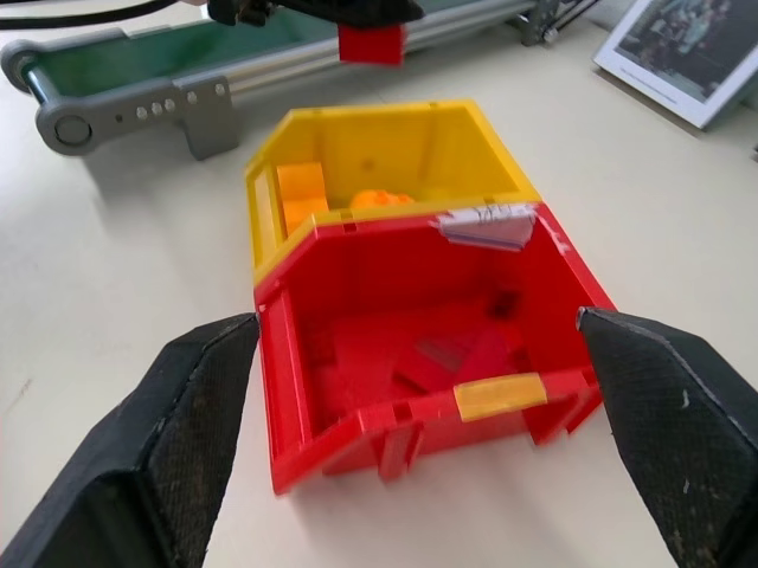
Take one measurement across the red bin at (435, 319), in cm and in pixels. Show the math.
True size ≈ 12.4 cm
Edge pixels: (425, 217), (448, 448)
Size in the image = √((448 - 425)² + (448 - 217)²) = 232 px
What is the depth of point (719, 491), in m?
0.06
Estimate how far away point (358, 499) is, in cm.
23.4
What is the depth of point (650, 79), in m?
0.54
